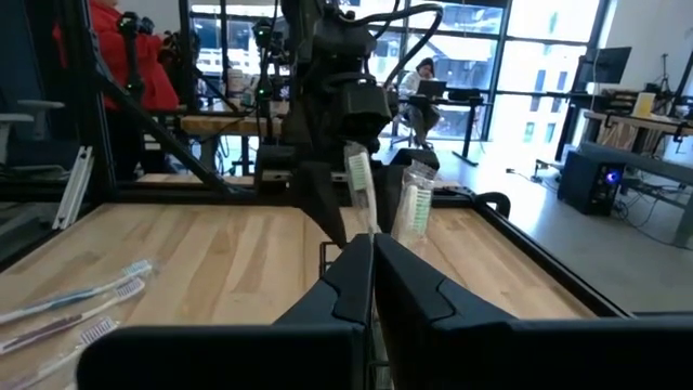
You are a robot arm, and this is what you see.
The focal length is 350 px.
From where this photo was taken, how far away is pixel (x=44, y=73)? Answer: 294.0 centimeters
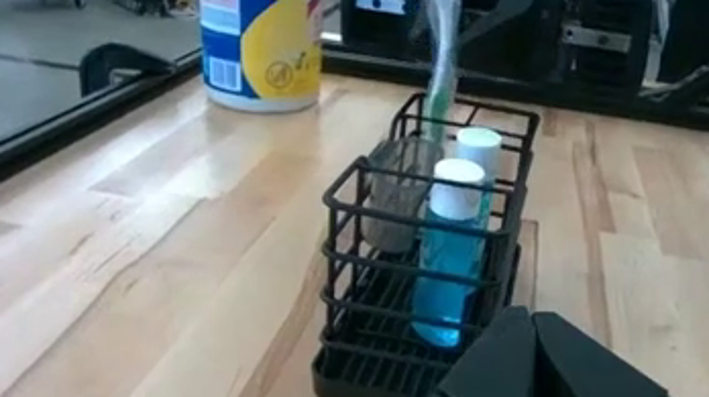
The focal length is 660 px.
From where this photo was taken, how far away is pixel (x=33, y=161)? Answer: 51.5 centimeters
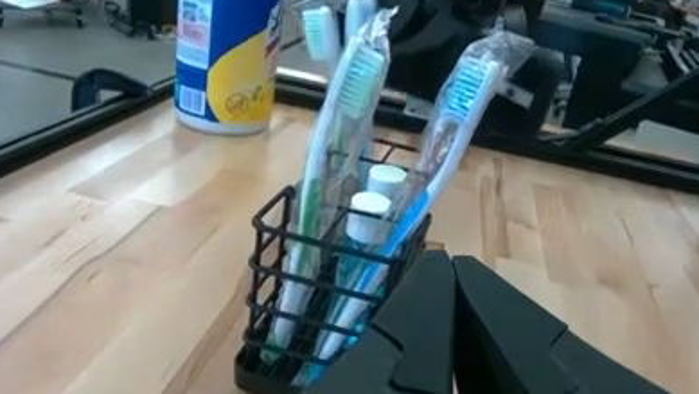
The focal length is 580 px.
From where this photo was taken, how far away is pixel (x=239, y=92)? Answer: 62.2 centimeters
